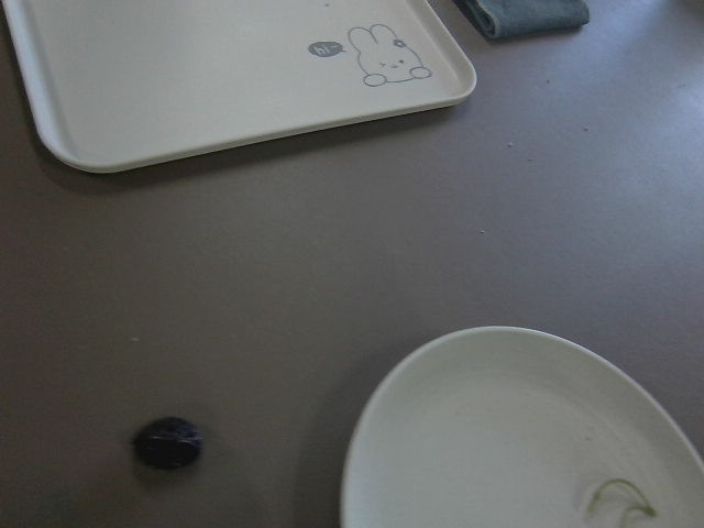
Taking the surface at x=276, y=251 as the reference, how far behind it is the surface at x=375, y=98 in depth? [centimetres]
7.5 centimetres
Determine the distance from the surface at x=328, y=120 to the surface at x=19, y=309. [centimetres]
21.5 centimetres
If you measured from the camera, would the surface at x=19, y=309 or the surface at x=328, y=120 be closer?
the surface at x=19, y=309
